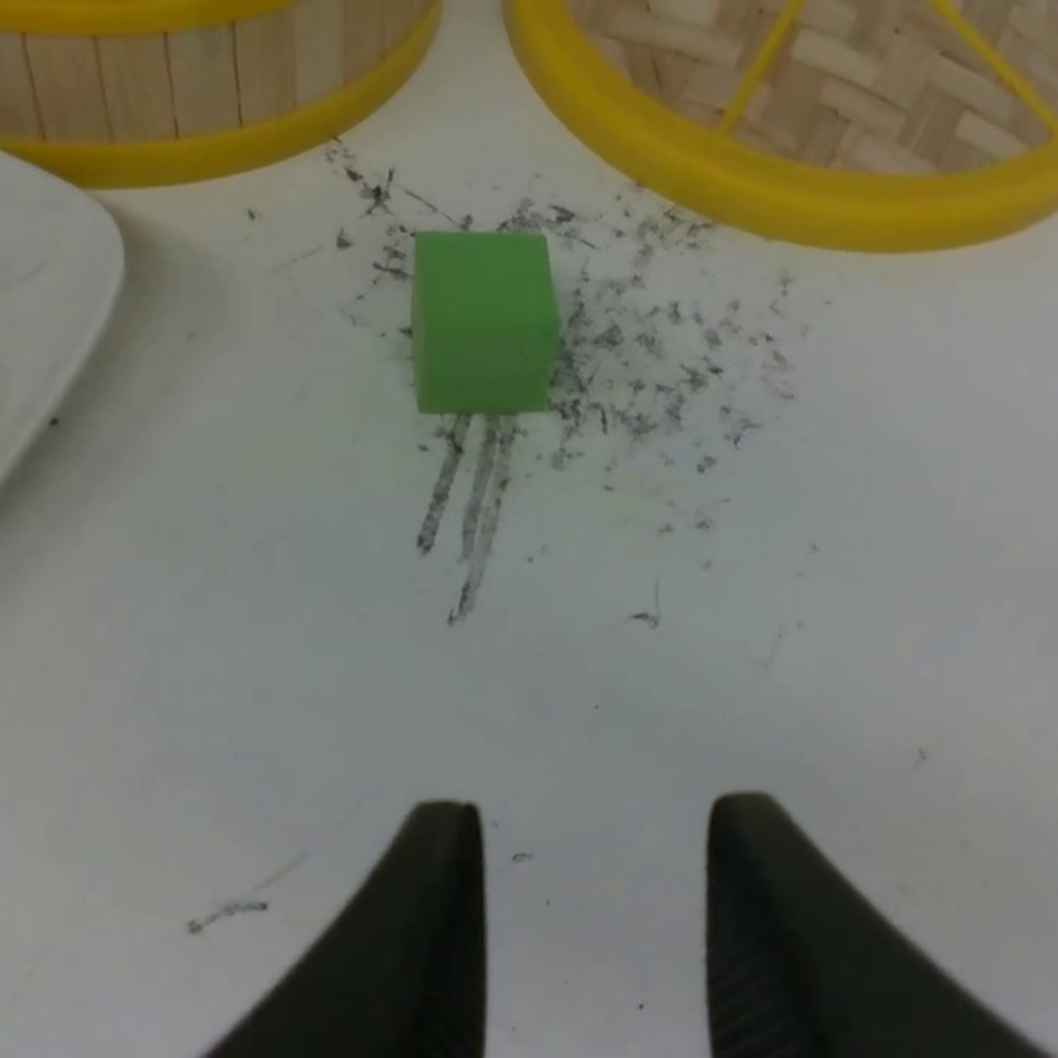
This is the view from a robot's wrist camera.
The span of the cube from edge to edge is 37 mm.
